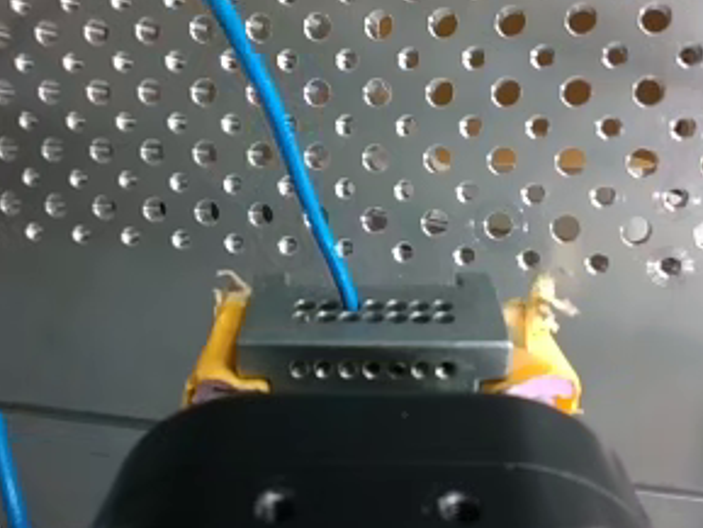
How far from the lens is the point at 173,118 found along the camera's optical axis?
25.4cm

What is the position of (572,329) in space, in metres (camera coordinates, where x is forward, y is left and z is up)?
(0.225, -0.069, -0.020)

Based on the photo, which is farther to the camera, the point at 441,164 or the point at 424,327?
the point at 441,164

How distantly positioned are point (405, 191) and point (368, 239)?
0.02 meters

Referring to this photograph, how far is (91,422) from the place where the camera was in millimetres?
282

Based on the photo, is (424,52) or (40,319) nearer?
(424,52)

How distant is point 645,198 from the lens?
0.699ft

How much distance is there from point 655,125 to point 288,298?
5.37 inches

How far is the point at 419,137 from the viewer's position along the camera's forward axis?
229 mm

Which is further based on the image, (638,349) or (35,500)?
(35,500)

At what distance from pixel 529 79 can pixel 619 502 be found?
0.16 metres

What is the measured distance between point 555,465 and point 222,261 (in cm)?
19.2

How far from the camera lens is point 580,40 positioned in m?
0.21

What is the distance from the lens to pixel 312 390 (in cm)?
11.9

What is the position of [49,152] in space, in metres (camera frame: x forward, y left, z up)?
(0.269, 0.109, 0.040)

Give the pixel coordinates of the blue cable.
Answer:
[278,122]

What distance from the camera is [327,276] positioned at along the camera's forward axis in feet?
0.81

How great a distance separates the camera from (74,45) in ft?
0.85

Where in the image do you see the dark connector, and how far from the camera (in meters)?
(368,341), 0.115 meters
